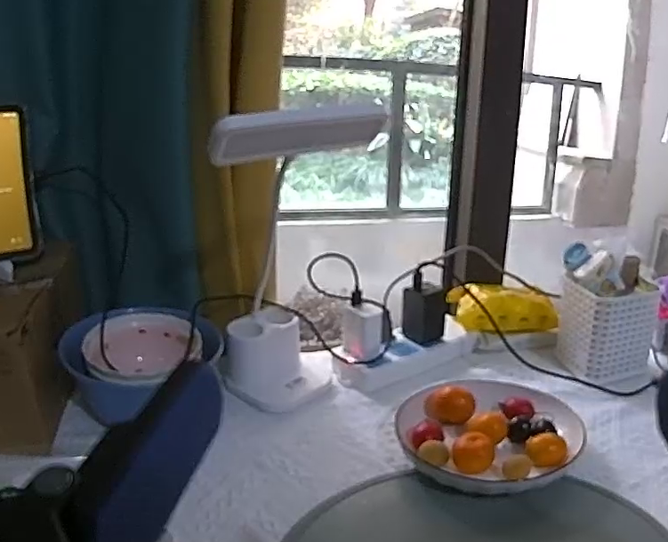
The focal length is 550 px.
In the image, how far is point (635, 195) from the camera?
7.248 ft

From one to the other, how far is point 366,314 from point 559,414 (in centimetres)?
23.5

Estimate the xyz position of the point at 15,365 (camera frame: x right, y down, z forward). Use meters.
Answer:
(-0.274, 0.085, 0.403)

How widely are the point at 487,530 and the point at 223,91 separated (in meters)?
0.454

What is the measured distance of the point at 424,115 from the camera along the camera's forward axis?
2.807 ft

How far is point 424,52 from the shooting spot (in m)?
0.811

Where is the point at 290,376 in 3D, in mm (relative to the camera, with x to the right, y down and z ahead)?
(-51, 118, 605)

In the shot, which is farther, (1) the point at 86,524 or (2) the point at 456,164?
(2) the point at 456,164

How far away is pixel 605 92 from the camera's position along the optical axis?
2064 millimetres

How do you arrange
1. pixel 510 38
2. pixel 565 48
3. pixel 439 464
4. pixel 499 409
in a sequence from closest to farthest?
pixel 439 464, pixel 499 409, pixel 510 38, pixel 565 48

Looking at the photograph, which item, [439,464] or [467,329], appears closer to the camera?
[439,464]

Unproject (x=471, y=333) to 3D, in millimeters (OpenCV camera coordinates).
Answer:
(173, 81, 678)

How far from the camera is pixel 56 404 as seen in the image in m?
0.485

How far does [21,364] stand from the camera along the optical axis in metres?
0.405

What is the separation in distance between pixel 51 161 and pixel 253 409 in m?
0.364

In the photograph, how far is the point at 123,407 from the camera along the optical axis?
45.4cm

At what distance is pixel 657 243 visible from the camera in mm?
2239

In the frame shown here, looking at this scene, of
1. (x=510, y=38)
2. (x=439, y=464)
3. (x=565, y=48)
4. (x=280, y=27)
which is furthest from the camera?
(x=565, y=48)

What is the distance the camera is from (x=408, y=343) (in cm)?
65.3

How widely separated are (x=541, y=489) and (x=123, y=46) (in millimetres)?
583

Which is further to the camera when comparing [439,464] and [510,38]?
[510,38]

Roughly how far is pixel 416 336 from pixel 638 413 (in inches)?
10.89

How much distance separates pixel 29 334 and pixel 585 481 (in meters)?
0.503
